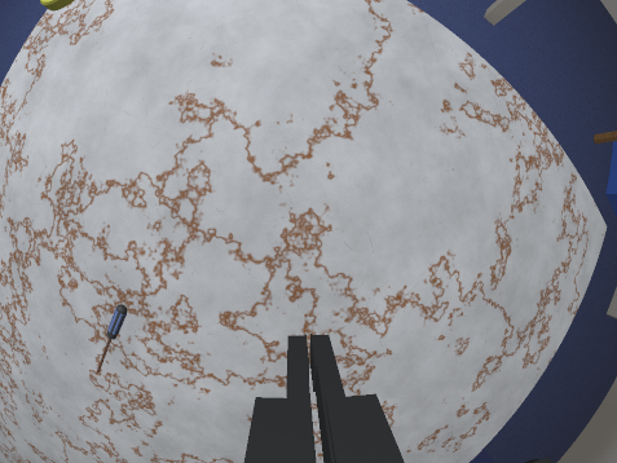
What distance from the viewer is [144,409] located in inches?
8.78

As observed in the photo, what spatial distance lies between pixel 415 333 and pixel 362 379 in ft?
0.219

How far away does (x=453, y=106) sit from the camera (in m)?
0.225

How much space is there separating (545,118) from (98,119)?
1914 millimetres

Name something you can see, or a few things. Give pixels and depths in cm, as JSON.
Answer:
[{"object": "screwdriver", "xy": [114, 329], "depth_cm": 20.2}]

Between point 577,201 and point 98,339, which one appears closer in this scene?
point 98,339

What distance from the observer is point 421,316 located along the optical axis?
0.239 meters

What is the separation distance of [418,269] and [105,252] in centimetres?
28.2

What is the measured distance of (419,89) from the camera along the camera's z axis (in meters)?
0.220

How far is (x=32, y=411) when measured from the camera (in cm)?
20.8

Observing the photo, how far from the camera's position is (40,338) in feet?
0.668

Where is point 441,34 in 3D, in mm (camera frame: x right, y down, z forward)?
(142, -201, 217)

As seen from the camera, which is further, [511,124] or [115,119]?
[511,124]

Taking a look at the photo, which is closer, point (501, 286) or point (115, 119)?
point (115, 119)

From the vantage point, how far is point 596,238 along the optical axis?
0.870ft

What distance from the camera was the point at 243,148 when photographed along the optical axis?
0.211m

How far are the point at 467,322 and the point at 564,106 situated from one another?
6.422 feet

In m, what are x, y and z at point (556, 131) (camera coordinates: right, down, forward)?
(1.507, -0.590, 1.145)
